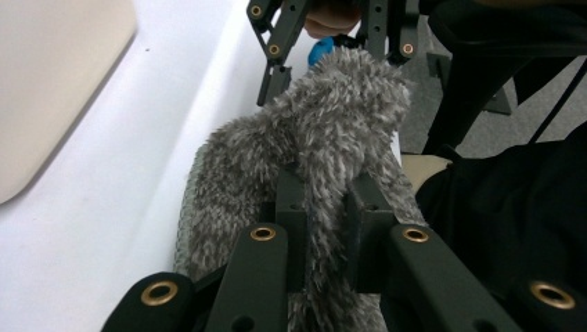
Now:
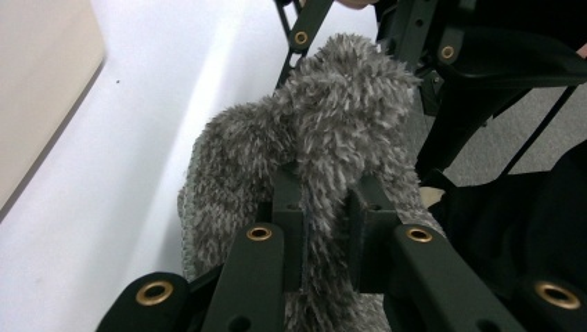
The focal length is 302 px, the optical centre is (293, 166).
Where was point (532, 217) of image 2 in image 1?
[532, 178]
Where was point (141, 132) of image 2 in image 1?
[167, 91]
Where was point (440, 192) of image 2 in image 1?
[446, 162]
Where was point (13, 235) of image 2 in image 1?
[64, 168]
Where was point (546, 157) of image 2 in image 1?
hidden
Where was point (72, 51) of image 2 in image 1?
[110, 20]
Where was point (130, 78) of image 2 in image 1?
[158, 47]
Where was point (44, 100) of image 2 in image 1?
[88, 59]
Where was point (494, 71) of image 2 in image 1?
[499, 39]
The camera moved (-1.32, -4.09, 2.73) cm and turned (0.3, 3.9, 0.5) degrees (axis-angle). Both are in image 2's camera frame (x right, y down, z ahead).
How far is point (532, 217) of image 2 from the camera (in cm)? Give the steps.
In image 1: (532, 178)
Lens distortion: small
Without the rotation = (532, 178) rotated by (-0.3, -3.9, -0.5) degrees = (500, 177)
Parallax in y = 177 − 217 = -40 px
Pixels from centre = 177 − 166 = 11 px
Depth = (focal length × move down − pixels from centre × move ahead) ÷ parallax = (302 × (-4.09) − 11 × 2.73) ÷ (-40) = (-1235.18 − 30.03) ÷ (-40) = -1265.21 ÷ (-40) = 31.6 cm
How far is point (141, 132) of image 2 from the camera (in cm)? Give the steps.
In image 1: (167, 91)
Lens distortion: small
Without the rotation = (167, 91) rotated by (-0.3, -3.9, -0.5) degrees = (142, 92)
Parallax in y = 92 − 132 = -40 px
Pixels from centre = 92 − 166 = -74 px
Depth = (focal length × move down − pixels from centre × move ahead) ÷ parallax = (302 × (-4.09) − (-74) × 2.73) ÷ (-40) = (-1235.18 − (-202.02)) ÷ (-40) = -1033.16 ÷ (-40) = 25.8 cm
